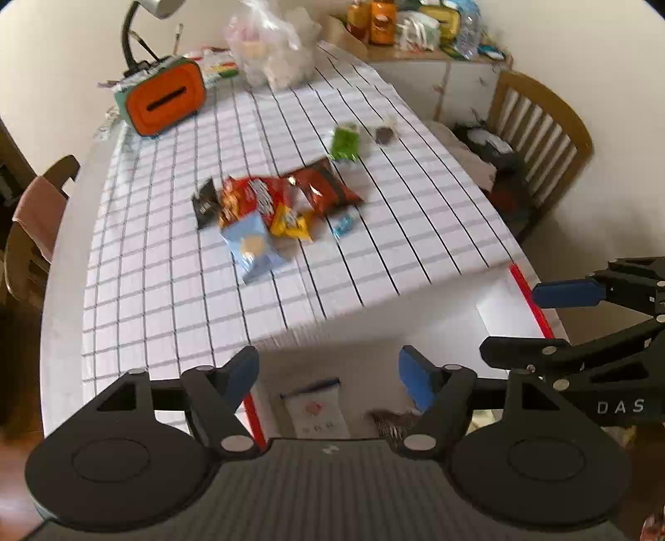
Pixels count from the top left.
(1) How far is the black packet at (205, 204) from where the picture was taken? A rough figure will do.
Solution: 42 cm
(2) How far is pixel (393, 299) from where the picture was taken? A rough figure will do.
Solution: 26 cm
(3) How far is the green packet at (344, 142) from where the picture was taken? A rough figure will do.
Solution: 50 cm
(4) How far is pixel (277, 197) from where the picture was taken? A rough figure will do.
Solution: 44 cm
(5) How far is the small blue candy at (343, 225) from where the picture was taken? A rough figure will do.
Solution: 42 cm
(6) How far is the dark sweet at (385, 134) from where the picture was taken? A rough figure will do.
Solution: 54 cm
